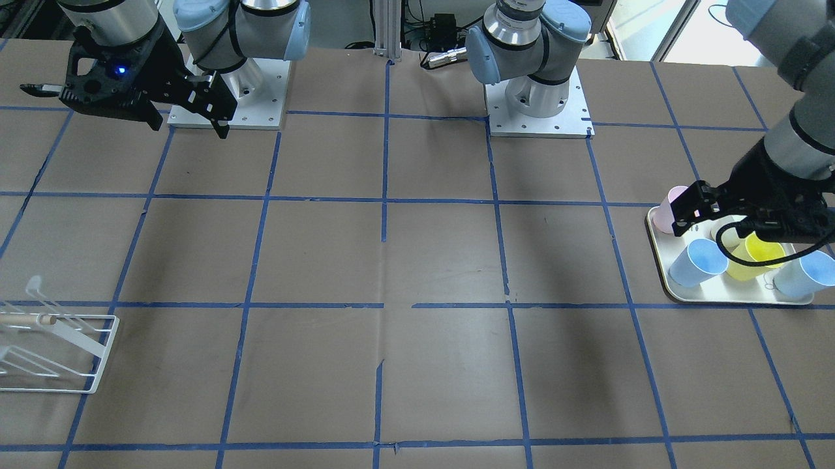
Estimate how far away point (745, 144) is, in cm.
109.7
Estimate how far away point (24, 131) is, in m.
1.019
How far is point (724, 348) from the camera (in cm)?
84.0
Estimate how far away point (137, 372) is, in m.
0.772
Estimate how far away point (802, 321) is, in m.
0.872
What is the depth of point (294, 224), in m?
0.934
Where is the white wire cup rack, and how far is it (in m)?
(45, 348), 0.781 m
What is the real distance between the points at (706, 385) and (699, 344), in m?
0.075
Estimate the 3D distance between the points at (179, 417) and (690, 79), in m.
1.404
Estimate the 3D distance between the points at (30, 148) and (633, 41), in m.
2.718
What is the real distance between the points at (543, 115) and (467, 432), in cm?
73.8
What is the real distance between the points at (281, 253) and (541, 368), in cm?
53.9
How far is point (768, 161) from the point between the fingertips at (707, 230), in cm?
16.7
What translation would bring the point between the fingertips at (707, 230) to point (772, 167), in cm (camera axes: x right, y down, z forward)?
-2.9, -6.4, -15.5
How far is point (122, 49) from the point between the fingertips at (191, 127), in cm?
17.3
